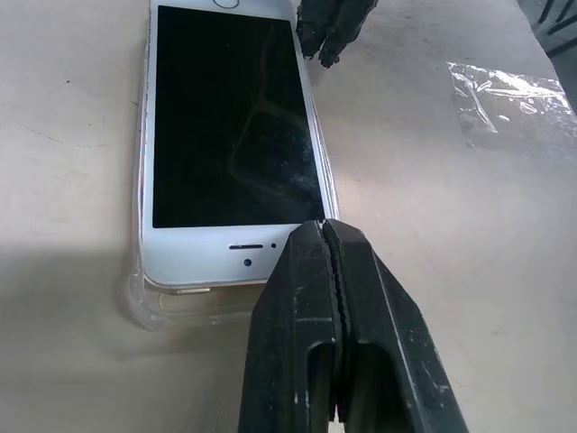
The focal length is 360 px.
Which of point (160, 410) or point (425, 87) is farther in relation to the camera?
point (425, 87)

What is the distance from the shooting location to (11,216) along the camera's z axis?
0.301 feet

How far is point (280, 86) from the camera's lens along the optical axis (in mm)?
129

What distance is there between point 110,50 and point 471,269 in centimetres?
14.5

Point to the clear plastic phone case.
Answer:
[149, 311]

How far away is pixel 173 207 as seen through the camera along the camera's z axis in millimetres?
99

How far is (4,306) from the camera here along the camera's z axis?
0.269 ft

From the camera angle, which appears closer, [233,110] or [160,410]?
[160,410]

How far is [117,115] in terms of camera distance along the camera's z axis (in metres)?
0.11

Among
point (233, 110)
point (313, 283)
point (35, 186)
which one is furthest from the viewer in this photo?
point (233, 110)

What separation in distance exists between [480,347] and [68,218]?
120 millimetres

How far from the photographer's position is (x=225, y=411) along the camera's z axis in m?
0.08

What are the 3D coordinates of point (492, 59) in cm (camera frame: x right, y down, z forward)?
(10.4, -8.1, 17.9)

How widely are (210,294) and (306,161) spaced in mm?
52

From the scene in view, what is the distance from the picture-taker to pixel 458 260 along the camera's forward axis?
0.378ft

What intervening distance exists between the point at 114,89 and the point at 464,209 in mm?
128

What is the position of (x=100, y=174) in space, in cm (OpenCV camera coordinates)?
(-5.4, -1.3, 10.2)

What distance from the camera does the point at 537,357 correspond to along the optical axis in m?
0.10

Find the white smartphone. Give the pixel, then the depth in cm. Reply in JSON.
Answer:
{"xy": [226, 135], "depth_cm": 11.4}
